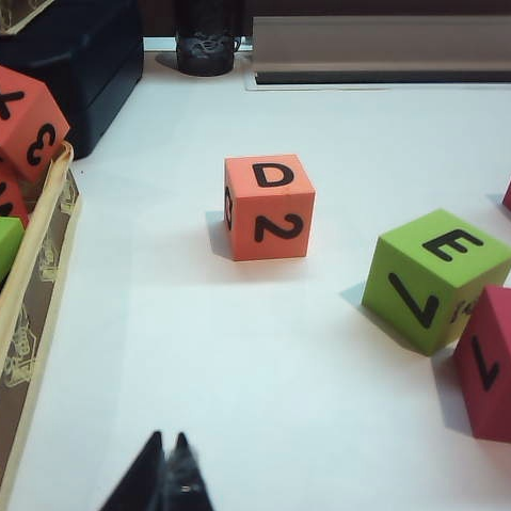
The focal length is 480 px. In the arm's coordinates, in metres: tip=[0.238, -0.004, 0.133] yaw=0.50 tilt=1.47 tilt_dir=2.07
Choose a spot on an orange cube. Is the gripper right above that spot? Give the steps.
Orange cube: pixel (269, 206)
Going straight down, the gripper lands: below the image
Gap right in the image ≈ 0.039 m
Gap up in the image ≈ 0.208 m
Image right, in the arm's axes = (cos(yaw), sin(yaw)) = (cos(0.50), sin(0.50)) = (0.878, 0.479)
Image up, in the arm's axes = (-sin(yaw), cos(yaw)) = (-0.479, 0.878)
Move = gap right × image right + gap up × image up = 0.039 × (0.878, 0.479) + 0.208 × (-0.479, 0.878) = (-0.065, 0.201) m
Goal = tip + move = (0.238, -0.004) + (-0.065, 0.201) = (0.173, 0.197) m
Length of the move = √((-0.065)² + 0.201²) = 0.211 m
Lined up (within 0.02 m)? 0.211 ≥ 0.02, so no
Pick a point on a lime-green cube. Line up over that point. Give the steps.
Lime-green cube: pixel (437, 277)
Going straight down, the gripper lands: below the image
Gap right in the image ≈ 0.115 m
Gap up in the image ≈ 0.133 m
Image right, in the arm's axes = (cos(yaw), sin(yaw)) = (cos(0.50), sin(0.50)) = (0.878, 0.479)
Image up, in the arm's axes = (-sin(yaw), cos(yaw)) = (-0.479, 0.878)
Move = gap right × image right + gap up × image up = 0.115 × (0.878, 0.479) + 0.133 × (-0.479, 0.878) = (0.037, 0.172) m
Goal = tip + move = (0.238, -0.004) + (0.037, 0.172) = (0.275, 0.168) m
Length of the move = √(0.037² + 0.172²) = 0.176 m
Lined up to begin with (within 0.02 m)? 0.176 ≥ 0.02, so no
